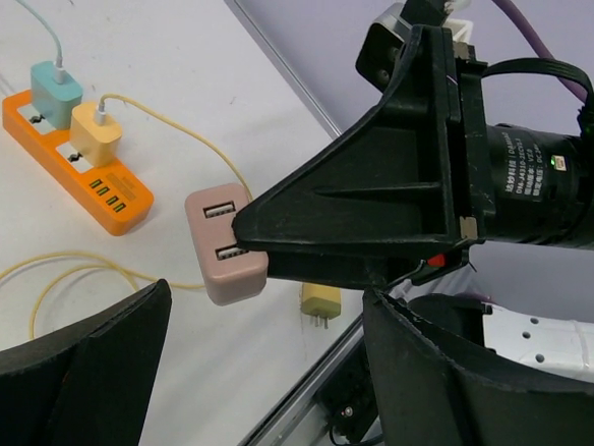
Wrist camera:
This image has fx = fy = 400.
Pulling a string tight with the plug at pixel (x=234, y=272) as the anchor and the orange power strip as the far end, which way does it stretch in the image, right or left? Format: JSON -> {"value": "left"}
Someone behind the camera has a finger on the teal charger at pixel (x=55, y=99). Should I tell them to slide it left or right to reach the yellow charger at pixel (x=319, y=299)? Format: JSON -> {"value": "right"}
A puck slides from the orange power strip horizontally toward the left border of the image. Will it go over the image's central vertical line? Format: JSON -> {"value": "no"}
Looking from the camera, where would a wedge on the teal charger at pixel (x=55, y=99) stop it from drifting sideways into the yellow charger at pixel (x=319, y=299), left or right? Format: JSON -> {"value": "right"}
